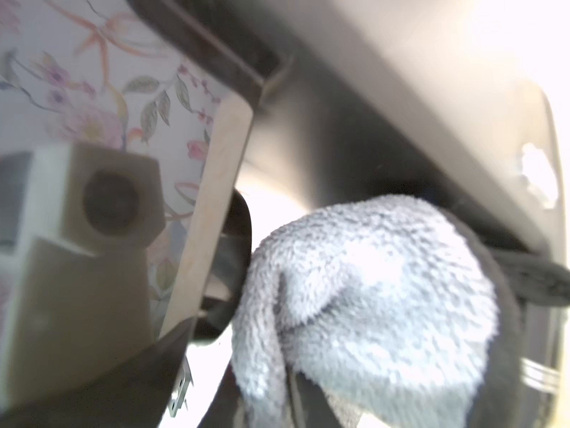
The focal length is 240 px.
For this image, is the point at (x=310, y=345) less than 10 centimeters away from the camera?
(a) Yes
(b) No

a

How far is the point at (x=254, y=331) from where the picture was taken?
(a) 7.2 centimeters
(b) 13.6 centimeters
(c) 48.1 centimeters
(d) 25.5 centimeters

a

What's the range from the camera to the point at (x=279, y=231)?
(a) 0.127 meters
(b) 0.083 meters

b

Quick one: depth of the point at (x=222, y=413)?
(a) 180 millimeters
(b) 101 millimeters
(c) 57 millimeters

c

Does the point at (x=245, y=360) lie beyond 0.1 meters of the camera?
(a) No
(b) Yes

a

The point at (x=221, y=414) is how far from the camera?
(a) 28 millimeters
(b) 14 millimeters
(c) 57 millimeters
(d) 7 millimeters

c

